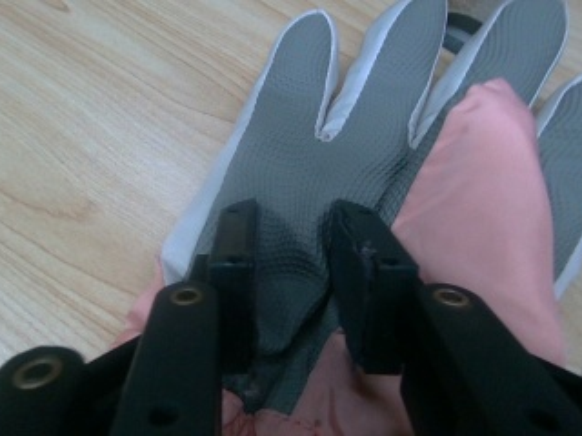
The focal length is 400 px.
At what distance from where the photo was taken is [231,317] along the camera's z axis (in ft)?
0.24

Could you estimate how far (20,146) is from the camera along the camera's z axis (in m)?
0.13

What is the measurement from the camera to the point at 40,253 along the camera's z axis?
0.12 meters

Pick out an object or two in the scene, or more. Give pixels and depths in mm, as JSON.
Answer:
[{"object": "grey-palmed glove", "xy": [344, 135], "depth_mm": 114}, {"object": "pink glove", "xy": [479, 226], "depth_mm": 100}]

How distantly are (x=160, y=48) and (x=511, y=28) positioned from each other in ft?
0.41

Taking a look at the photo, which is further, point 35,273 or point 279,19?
point 279,19

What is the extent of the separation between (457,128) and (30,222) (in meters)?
0.13

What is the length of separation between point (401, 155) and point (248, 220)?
0.143 ft

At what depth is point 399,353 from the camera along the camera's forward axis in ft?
0.26

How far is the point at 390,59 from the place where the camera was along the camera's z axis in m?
0.13

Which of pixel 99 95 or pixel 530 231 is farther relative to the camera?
pixel 99 95

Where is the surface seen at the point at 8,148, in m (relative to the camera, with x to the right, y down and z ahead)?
(-0.098, -0.024, 0.128)

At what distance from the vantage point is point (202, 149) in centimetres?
13.7

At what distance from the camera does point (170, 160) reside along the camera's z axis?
0.13 meters

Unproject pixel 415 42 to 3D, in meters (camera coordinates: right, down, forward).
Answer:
(0.040, -0.057, 0.132)

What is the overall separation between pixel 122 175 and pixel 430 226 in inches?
3.83

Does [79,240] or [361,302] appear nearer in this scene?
[361,302]

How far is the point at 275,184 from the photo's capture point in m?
0.09
